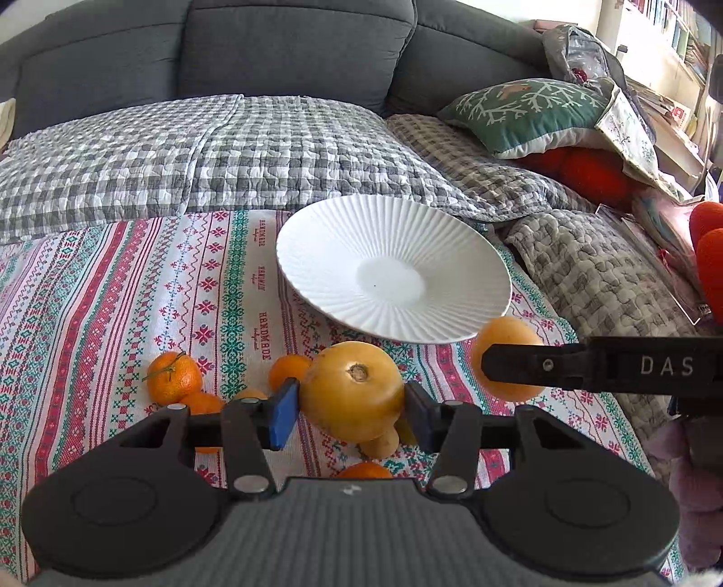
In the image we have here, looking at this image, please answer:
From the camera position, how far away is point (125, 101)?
0.596 m

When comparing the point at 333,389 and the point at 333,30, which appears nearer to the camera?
the point at 333,389

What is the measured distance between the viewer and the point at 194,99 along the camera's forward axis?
0.631m

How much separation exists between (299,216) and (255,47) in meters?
0.652

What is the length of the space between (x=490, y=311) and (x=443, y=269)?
84 millimetres

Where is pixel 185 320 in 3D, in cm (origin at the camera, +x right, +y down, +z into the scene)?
(-13.5, 1.0, 25.1)

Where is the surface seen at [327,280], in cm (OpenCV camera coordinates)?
(-2.0, -2.4, 28.1)

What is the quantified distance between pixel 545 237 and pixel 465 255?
0.464 feet

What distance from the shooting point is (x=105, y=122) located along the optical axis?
502 millimetres

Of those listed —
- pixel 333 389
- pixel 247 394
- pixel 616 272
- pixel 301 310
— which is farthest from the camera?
pixel 616 272

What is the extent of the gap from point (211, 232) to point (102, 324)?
0.517ft

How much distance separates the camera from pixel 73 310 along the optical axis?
0.753 ft

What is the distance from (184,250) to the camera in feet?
1.001

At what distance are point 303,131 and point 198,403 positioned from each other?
1.418 ft

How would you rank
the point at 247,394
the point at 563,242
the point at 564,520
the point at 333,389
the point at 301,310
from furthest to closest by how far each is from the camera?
the point at 563,242 > the point at 301,310 > the point at 247,394 > the point at 333,389 > the point at 564,520

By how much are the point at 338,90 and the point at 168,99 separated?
1.468ft

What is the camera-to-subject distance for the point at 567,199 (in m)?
0.453

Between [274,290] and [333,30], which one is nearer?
[274,290]

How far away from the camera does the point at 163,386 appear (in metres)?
0.182

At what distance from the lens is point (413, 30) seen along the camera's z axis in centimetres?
65.5

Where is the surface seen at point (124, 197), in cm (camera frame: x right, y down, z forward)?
(-26.9, -13.2, 31.7)

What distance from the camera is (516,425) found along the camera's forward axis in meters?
0.084

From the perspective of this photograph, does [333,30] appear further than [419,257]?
Yes
